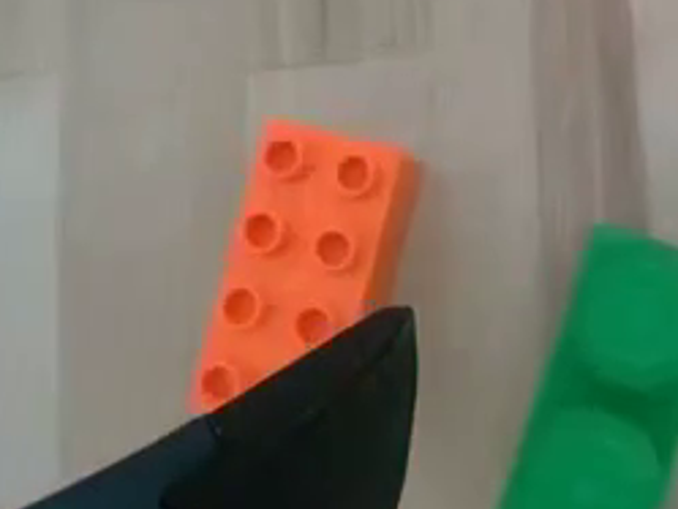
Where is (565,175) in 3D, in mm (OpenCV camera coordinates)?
(51, -18, 195)

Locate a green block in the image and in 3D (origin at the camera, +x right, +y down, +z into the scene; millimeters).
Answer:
(616, 396), at (51, 26, 157)

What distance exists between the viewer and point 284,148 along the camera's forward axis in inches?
7.75

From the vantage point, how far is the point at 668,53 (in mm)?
188

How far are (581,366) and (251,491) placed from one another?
105mm

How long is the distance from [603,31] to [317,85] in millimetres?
70

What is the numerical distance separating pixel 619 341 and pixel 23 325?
5.88 inches

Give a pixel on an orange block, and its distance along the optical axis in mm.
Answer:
(303, 265), 192 mm

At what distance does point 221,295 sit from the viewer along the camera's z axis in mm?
195

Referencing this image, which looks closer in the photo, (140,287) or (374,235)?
(374,235)

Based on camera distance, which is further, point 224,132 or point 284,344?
point 224,132

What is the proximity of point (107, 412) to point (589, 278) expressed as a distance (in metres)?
0.124

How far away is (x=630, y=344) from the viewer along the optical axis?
6.07 inches

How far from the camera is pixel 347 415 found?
0.084 metres

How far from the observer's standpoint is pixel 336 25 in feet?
0.708

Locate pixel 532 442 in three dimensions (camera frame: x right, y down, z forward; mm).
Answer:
(36, 35, 163)

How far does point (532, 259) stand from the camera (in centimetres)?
19.6

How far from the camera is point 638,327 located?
0.505ft

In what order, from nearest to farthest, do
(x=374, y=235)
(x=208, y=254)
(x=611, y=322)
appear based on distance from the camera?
(x=611, y=322) < (x=374, y=235) < (x=208, y=254)
